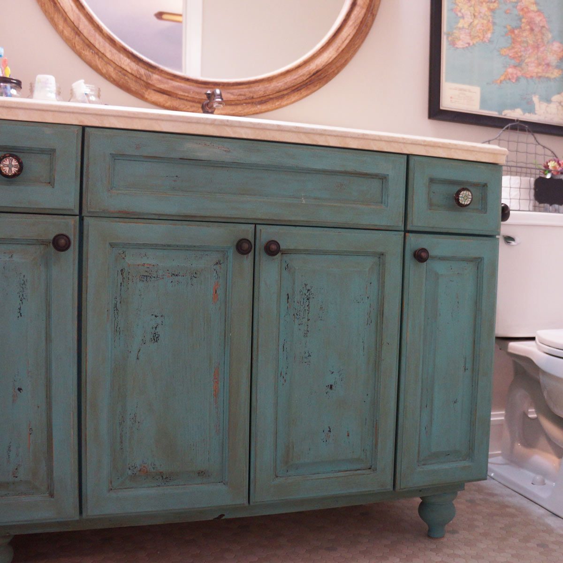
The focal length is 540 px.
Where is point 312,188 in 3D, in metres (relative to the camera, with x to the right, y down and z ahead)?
(0.06, -0.18, 1.05)

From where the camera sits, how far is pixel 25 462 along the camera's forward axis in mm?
946

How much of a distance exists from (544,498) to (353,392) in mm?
746

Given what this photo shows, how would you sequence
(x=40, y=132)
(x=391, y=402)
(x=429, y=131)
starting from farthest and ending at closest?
(x=429, y=131)
(x=391, y=402)
(x=40, y=132)

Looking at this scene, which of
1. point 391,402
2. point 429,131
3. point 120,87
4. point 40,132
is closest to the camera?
point 40,132

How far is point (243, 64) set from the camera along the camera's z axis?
1482mm

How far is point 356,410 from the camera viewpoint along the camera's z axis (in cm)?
110

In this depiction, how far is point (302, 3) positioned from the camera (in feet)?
4.99

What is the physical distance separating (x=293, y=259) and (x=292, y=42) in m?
0.79

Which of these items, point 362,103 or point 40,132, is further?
point 362,103

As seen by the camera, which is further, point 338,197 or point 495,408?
point 495,408

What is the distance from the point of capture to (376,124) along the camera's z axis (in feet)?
5.42

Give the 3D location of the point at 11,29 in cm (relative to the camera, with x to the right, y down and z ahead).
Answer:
(-66, -61, 132)

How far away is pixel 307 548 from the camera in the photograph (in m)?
1.21

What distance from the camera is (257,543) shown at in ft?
4.04

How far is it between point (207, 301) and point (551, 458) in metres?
1.15

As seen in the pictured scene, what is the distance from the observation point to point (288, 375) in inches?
41.4

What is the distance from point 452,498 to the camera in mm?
1233

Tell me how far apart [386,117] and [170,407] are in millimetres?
1121

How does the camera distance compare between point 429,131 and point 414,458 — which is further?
point 429,131

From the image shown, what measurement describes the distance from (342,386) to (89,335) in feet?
1.61

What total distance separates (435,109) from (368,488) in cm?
115

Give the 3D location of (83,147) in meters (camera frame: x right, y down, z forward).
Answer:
(-0.34, -0.23, 0.93)
